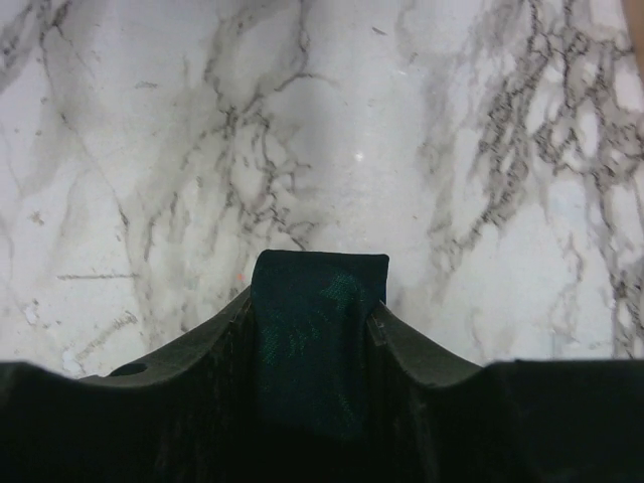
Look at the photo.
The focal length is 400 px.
the spot at (92, 389) z distance from camera ... 4 cm
z offset the spot at (213, 274) from the spot at (272, 368) ... 5 cm
straight-line distance the spot at (329, 360) to the spot at (115, 142) ... 13 cm
measured depth of the spot at (329, 360) ... 10 cm
depth to the spot at (37, 360) ... 15 cm
